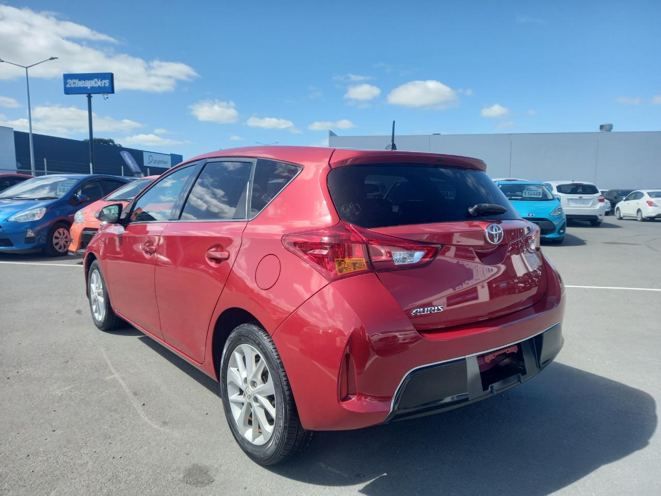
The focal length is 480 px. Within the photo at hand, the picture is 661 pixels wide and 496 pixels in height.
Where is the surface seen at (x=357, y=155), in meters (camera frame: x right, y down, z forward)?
(0.14, -0.49, 2.55)

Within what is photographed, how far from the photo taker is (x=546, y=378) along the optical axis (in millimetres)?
3740

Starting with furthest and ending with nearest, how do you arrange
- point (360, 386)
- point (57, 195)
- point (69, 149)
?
point (69, 149), point (57, 195), point (360, 386)

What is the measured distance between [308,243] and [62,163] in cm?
4648

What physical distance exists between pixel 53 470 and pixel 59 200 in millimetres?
8374

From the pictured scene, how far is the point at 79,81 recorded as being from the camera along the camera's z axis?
122 ft

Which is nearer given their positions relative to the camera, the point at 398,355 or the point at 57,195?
the point at 398,355

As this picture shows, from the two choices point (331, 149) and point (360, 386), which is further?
point (331, 149)

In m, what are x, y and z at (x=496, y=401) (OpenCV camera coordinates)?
(1.14, 1.06, 3.34)

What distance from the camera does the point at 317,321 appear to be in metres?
2.15

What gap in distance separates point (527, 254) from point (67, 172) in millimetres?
45234

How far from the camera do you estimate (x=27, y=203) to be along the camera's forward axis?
31.0ft

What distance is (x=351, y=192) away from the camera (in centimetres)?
243

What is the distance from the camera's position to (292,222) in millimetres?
2455

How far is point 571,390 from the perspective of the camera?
138 inches

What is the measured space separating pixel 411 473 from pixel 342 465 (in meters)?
0.36

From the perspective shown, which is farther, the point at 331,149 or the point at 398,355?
the point at 331,149

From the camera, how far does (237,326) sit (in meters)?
2.68

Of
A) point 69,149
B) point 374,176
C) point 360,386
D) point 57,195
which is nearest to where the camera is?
point 360,386

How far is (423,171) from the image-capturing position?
2713 millimetres

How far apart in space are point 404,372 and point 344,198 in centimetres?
88

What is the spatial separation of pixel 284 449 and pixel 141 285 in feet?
6.53

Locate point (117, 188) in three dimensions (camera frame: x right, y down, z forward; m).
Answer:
(-4.42, -1.24, 10.08)
